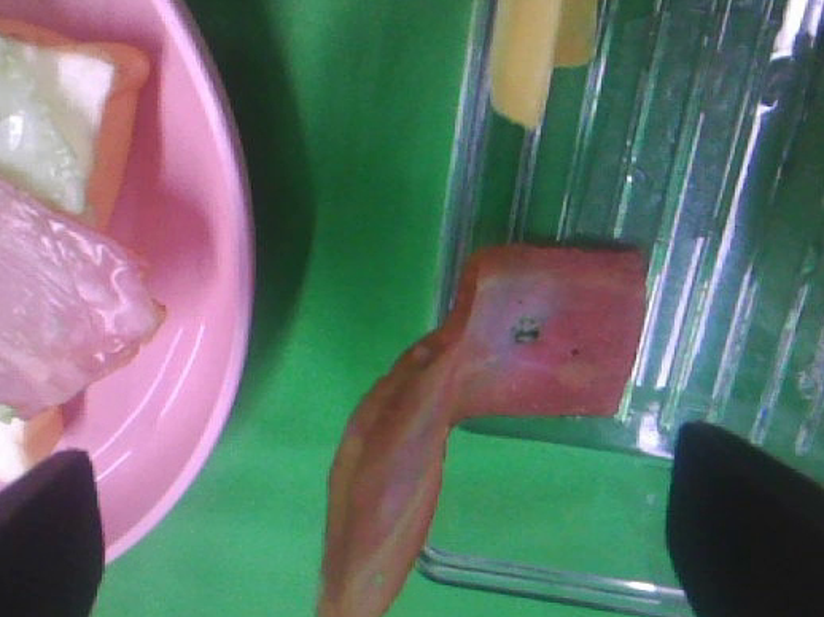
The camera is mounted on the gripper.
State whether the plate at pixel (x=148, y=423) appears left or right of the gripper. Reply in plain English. With the gripper as reference, the plate at pixel (x=148, y=423) sits to the left.
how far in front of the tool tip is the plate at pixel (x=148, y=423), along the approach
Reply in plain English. Measured along the approach axis, the fingertips are short of the plate at pixel (x=148, y=423) by 3.3 inches.
